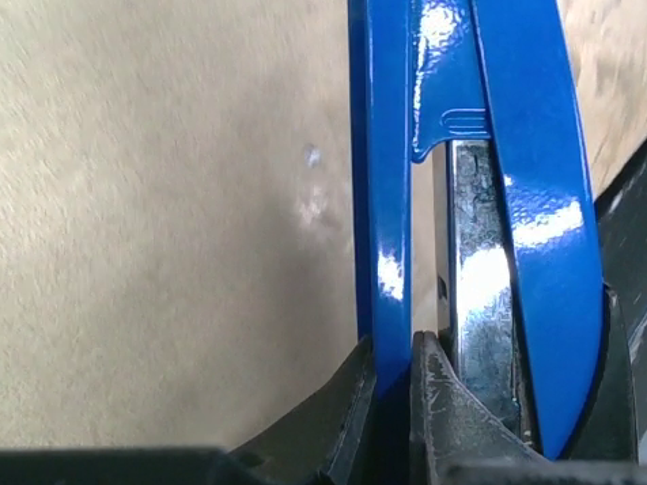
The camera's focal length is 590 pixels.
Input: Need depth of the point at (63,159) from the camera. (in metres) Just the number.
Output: 0.144
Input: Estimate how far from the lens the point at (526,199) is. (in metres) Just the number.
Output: 0.118
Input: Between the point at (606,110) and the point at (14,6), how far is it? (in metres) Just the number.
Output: 0.234
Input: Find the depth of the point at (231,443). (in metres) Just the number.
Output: 0.168
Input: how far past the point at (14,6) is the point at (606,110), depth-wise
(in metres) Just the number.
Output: 0.122
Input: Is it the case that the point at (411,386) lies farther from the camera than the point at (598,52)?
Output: no
